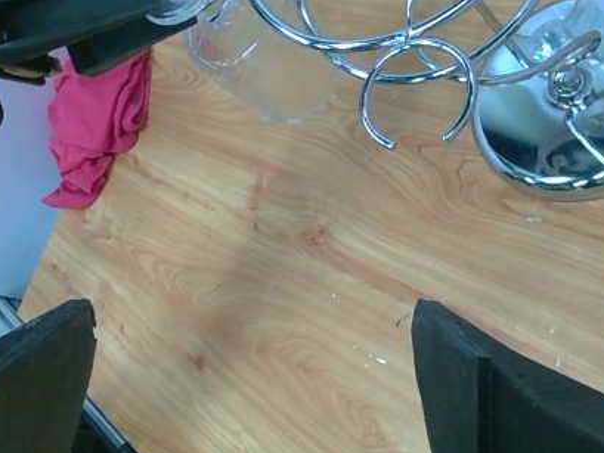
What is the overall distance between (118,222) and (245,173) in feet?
0.653

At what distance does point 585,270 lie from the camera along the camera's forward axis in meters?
0.413

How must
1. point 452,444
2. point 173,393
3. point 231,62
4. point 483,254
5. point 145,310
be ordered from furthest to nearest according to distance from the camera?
point 145,310 > point 173,393 > point 483,254 > point 231,62 > point 452,444

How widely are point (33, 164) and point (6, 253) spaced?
0.423ft

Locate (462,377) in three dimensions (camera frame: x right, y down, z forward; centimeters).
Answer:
(2.7, 2.6, 11.0)

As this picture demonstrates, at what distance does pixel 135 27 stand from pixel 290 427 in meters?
0.334

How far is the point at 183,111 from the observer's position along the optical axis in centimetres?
71.2

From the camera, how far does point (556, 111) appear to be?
430 mm

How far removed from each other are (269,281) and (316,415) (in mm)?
127

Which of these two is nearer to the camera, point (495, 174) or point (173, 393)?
point (495, 174)

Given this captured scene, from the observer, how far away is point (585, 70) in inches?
16.58

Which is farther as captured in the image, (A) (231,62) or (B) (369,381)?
(B) (369,381)

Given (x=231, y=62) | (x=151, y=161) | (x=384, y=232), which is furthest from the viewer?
(x=151, y=161)

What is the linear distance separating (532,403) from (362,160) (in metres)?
0.467

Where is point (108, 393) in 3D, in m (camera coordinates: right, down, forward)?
(-0.207, 0.179, 0.670)

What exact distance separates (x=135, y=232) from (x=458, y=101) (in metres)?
0.389

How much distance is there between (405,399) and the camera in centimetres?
46.5

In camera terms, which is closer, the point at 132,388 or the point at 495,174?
the point at 495,174

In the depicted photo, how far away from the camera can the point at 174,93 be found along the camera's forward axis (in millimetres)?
731

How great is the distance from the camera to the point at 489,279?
0.450 m

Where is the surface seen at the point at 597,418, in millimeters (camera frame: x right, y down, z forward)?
(36, 24, 79)

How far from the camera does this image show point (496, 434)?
0.094 meters

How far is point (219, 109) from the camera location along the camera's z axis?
26.54 inches
